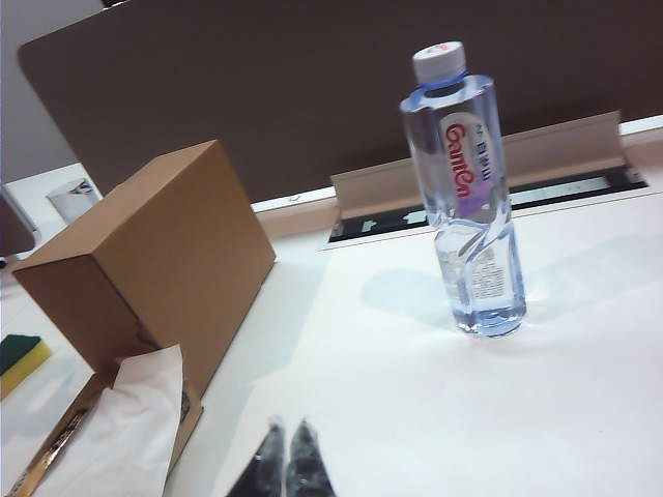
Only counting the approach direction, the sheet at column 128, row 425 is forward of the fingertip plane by 169 mm.
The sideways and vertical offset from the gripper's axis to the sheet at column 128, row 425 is 152 mm to the left and 219 mm down.
